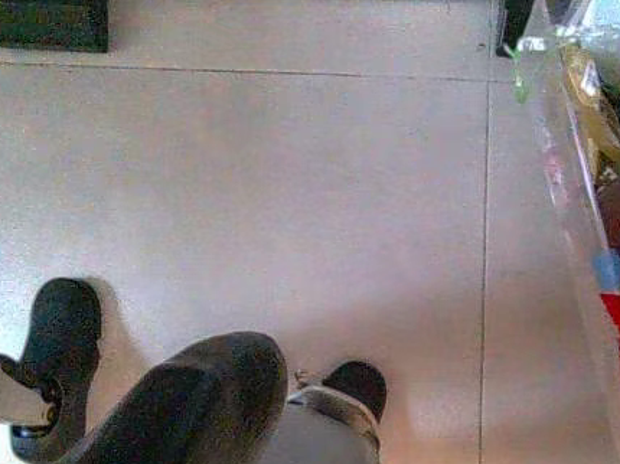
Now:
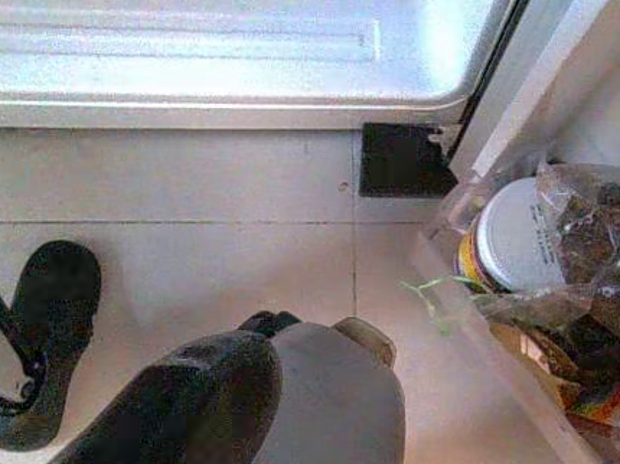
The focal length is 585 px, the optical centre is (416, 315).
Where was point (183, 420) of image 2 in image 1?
on the gripper
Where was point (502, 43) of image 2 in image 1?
out of view
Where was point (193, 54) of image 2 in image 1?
out of view
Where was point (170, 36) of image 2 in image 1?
out of view
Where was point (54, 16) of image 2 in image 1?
out of view
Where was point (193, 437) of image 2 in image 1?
on the gripper
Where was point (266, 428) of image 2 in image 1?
on the gripper
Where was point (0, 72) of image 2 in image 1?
out of view
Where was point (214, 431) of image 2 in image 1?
on the gripper
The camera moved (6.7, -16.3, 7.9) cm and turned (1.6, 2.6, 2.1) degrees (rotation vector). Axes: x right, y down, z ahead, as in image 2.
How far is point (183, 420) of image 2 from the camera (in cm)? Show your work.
Same point in image 1: it moves with the camera, so can't triangulate
Depth ≈ 6.8 cm
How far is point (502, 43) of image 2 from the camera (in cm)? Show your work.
Same point in image 1: out of view, so can't triangulate
Depth ≈ 41.9 cm
